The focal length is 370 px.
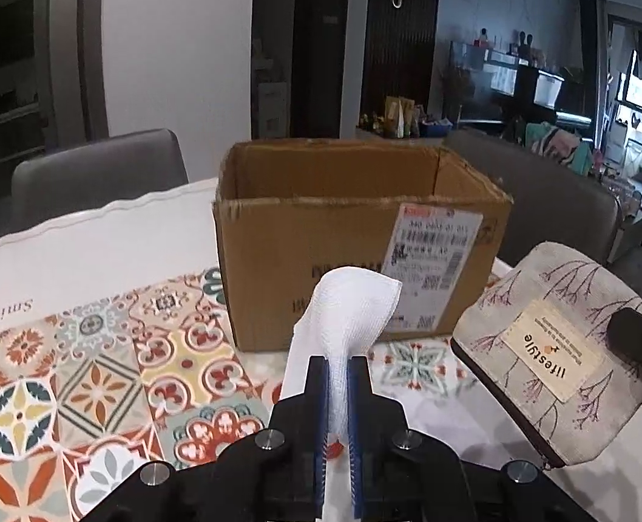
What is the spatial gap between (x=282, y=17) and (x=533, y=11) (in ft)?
8.486

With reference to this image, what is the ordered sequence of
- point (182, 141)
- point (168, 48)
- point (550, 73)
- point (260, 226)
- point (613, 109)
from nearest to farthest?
point (260, 226)
point (168, 48)
point (182, 141)
point (550, 73)
point (613, 109)

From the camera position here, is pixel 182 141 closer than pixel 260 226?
No

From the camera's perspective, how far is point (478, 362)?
15.6 cm

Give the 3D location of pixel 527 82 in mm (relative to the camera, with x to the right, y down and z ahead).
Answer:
(2024, -1797, 3003)

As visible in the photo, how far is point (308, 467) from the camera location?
0.069 m

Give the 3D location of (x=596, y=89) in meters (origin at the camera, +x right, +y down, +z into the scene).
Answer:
(3.293, -2.126, 3.241)

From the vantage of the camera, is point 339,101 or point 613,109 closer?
point 339,101

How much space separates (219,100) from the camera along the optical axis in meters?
1.355

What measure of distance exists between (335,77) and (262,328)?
2898 mm

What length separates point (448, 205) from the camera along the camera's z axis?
0.265 metres

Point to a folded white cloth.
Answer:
(351, 310)

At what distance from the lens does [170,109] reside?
1.271 metres

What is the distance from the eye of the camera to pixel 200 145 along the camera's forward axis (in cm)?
141.2

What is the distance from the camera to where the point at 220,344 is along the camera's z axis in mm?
337

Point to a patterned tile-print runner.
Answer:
[8, 407]

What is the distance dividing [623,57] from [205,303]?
5.703 meters

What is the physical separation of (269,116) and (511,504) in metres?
3.768

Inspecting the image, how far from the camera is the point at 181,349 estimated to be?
1.074 ft

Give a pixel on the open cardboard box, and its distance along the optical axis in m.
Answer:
(341, 237), 0.268 m
